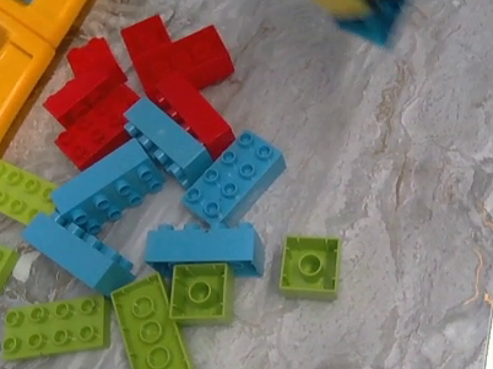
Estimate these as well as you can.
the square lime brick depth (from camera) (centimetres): 28
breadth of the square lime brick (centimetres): 3
